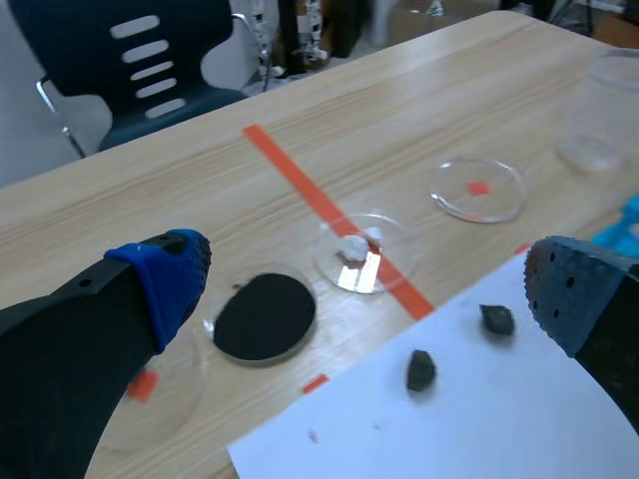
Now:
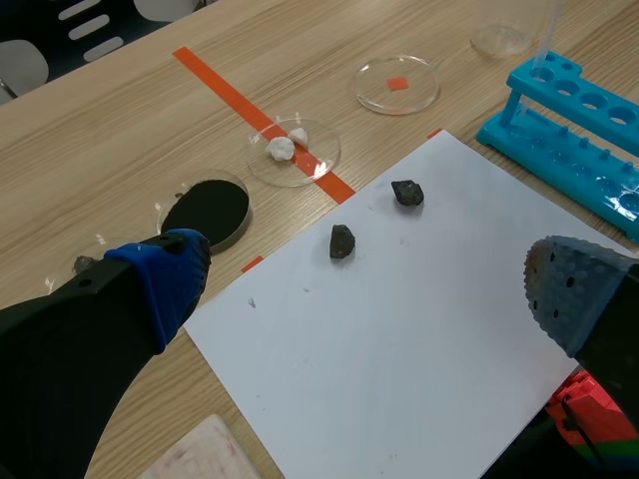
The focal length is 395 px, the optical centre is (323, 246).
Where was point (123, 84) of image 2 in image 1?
[190, 155]
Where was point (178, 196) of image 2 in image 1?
[236, 287]
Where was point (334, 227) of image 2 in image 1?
[415, 352]
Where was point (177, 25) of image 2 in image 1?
[250, 101]
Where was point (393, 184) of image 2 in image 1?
[483, 307]
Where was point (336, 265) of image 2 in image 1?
[414, 399]
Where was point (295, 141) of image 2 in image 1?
[368, 240]
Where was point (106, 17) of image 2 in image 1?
[173, 80]
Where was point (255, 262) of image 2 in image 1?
[318, 383]
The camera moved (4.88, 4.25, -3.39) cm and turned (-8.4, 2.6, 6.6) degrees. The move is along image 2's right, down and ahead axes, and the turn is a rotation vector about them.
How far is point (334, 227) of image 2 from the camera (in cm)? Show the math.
Match in image 1: (415, 352)
Lens distortion: small
Without the rotation = (415, 352) rotated by (8.4, -2.6, -6.6) degrees = (402, 281)
Parallax in x = 402 - 334 = 68 px
Pixels from centre = 402 - 323 = 79 px
Depth = (focal length * move right - pixels from centre * move ahead) / parallax = (395 * 4.88 - 79 * (-3.39)) / 68 = (1927.6 - (-267.81)) / 68 = 2195.41 / 68 = 32.3 cm
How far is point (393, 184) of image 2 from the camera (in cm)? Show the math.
Match in image 1: (483, 307)
Lens distortion: small
Without the rotation = (483, 307) rotated by (8.4, -2.6, -6.6) degrees = (464, 231)
Parallax in x = 464 - 393 = 71 px
Pixels from centre = 464 - 323 = 141 px
Depth = (focal length * move right - pixels from centre * move ahead) / parallax = (395 * 4.88 - 141 * (-3.39)) / 71 = (1927.6 - (-477.99)) / 71 = 2405.59 / 71 = 33.9 cm
